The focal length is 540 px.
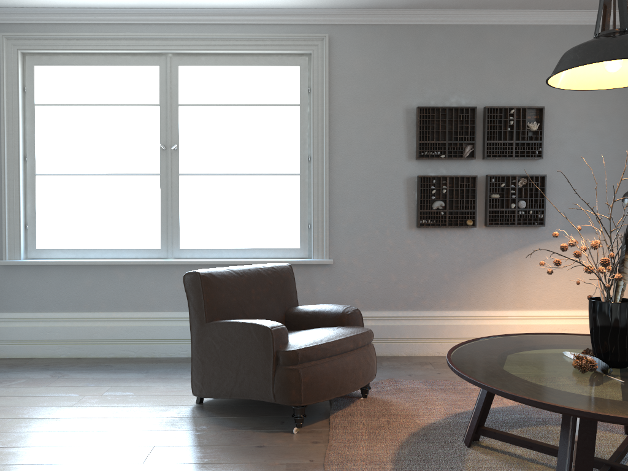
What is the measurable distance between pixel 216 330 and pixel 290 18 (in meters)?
2.59

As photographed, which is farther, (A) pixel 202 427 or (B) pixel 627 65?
(A) pixel 202 427

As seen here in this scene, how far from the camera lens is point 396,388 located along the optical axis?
3.41 meters

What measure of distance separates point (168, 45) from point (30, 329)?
2498mm

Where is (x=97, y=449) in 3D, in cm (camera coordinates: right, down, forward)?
(-103, 103, 257)

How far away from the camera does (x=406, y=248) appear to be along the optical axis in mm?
4374

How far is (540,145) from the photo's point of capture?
14.2 ft

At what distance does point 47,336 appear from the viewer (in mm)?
4306

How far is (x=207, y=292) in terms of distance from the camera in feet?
10.3

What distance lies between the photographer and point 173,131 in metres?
4.37

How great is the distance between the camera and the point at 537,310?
439cm

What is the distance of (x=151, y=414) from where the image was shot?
305 cm

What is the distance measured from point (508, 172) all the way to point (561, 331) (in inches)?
52.9

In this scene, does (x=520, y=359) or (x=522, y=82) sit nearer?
(x=520, y=359)

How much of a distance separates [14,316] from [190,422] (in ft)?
7.36

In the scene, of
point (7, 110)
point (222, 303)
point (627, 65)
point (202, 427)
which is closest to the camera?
point (627, 65)

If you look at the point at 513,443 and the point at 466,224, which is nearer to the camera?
the point at 513,443

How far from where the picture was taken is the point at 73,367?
404 centimetres

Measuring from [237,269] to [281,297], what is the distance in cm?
38

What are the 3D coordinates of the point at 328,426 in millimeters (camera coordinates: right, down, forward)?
(76, 1023, 2861)

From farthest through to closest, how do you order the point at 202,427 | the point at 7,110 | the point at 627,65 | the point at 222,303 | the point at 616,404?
1. the point at 7,110
2. the point at 222,303
3. the point at 202,427
4. the point at 627,65
5. the point at 616,404

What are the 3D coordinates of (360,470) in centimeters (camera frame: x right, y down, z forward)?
(20, 102, 234)

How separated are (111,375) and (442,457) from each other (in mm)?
2415
